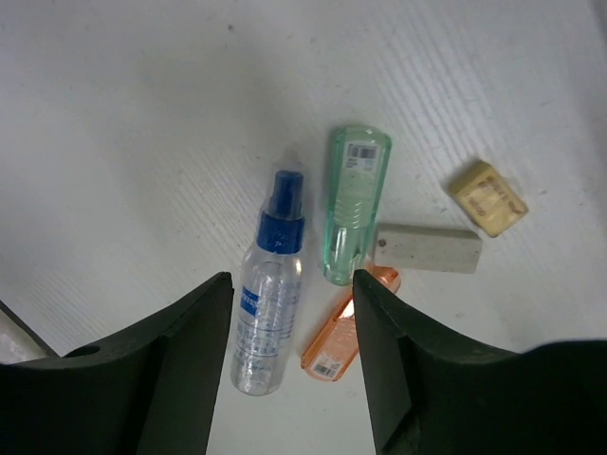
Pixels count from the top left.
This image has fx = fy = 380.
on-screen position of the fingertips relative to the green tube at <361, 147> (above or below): Below
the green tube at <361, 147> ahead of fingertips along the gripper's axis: 60 millimetres
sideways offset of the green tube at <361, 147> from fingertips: Right 32 millimetres
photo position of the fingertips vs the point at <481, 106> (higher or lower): Lower
